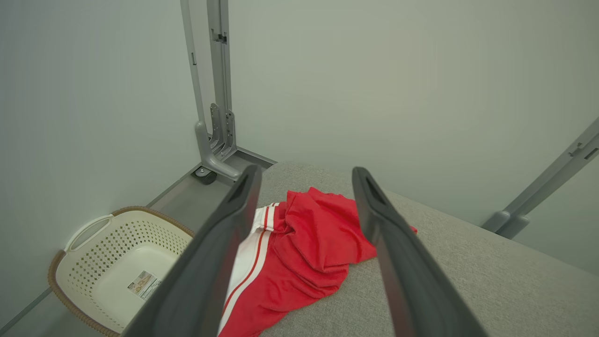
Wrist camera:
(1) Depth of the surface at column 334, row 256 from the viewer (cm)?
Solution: Around 27.3 cm.
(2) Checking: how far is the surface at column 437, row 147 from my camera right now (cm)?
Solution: The surface at column 437, row 147 sits about 56.2 cm away.
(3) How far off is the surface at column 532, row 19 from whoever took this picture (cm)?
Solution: Estimated at 36.2 cm.
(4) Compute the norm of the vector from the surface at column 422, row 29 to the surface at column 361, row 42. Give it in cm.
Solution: Estimated: 11.1 cm.
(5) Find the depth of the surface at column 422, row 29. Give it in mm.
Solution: Its depth is about 416 mm.
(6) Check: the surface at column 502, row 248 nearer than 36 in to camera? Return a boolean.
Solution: true
